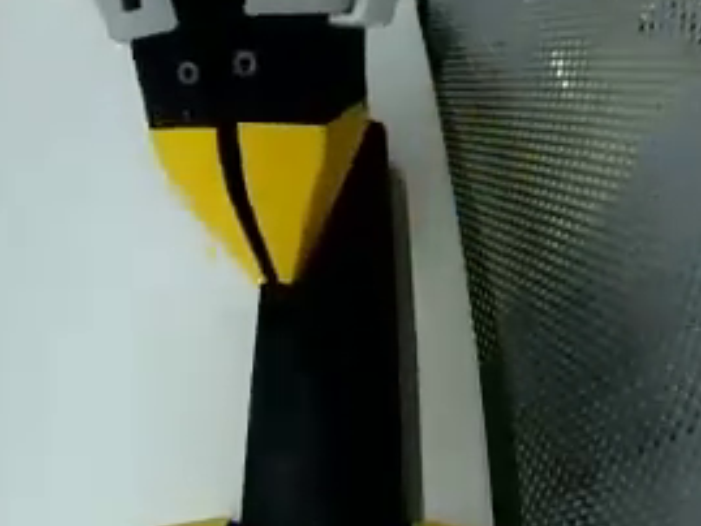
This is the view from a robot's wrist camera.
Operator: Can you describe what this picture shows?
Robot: It shows a close view of a black and yellow gripper tip by a long black object on a white surface, with grey mesh-like material to the right.
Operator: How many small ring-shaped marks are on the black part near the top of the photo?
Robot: There are two small ring-shaped marks.
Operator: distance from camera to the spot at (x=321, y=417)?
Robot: 12.7 centimeters
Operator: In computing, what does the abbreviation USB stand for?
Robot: Universal Serial Bus
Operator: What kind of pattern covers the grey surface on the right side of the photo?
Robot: It has a fine mesh-like pattern of small, closely spaced dots or holes.
